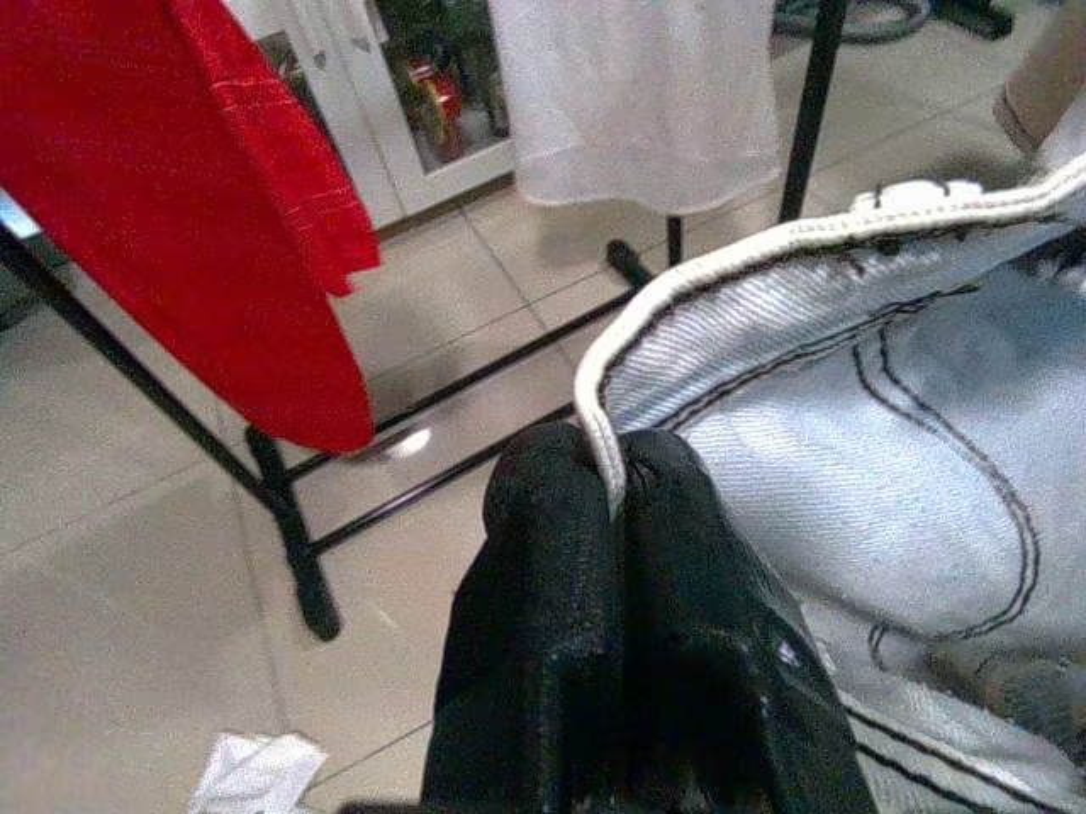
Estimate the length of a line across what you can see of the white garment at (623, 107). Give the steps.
Actual span ≈ 29.3 cm
Endpoints: (509, 107), (772, 107)
Apparent span = 772 − 509 = 263 px
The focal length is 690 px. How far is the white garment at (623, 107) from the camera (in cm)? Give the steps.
Distance from the camera = focal length × actual span ÷ apparent span = 690 × 29.3 ÷ 263 = 76.9 cm
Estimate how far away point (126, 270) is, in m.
0.633
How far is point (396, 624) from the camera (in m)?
0.876
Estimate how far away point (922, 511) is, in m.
0.122
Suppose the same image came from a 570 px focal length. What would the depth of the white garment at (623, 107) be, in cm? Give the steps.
Distance from the camera = focal length × actual span ÷ apparent span = 570 × 29.3 ÷ 263 = 63.5 cm
